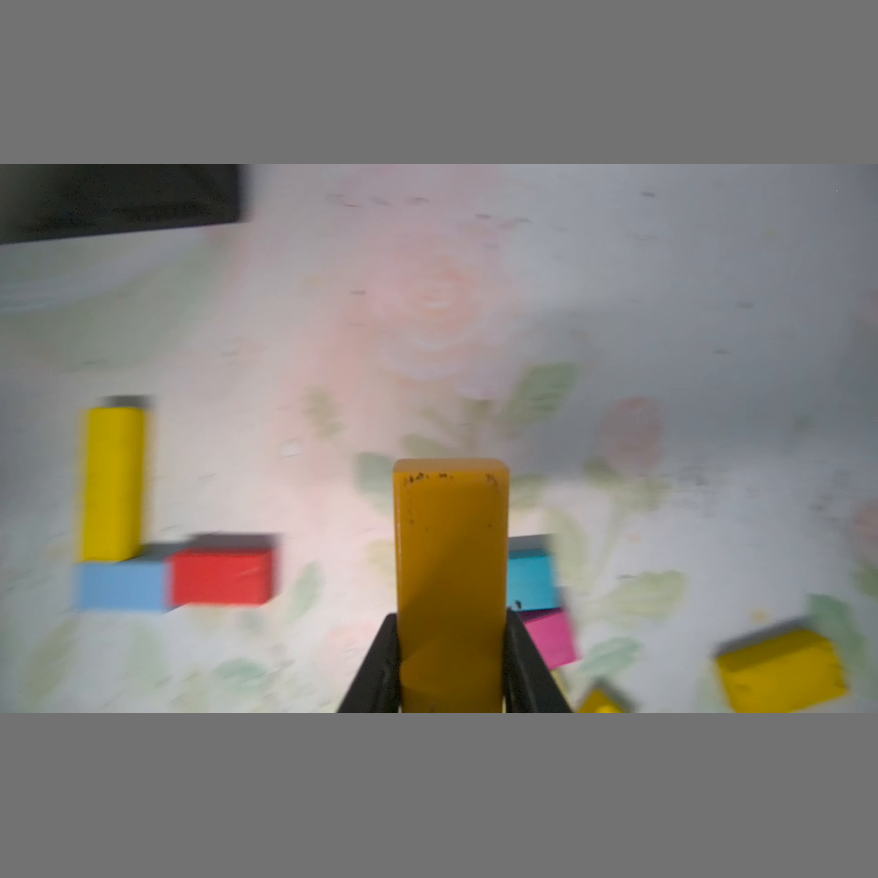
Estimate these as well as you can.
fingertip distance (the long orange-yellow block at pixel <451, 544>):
0.033 meters
